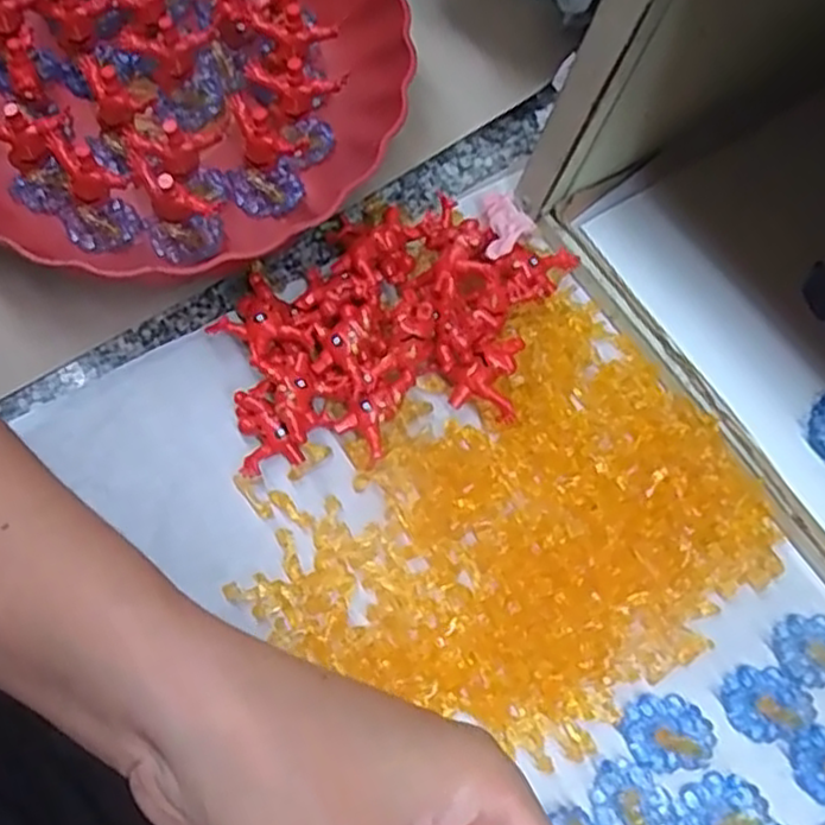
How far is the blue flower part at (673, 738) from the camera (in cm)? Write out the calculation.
Opposite edges: (619, 730), (713, 730)
Real span ≈ 3.9 cm
Span in the image = 713 − 619 = 94 px
Focal length ≈ 810 px
Distance from the camera = focal length × real span ÷ span in the image = 810 × 3.9 ÷ 94 = 33.6 cm
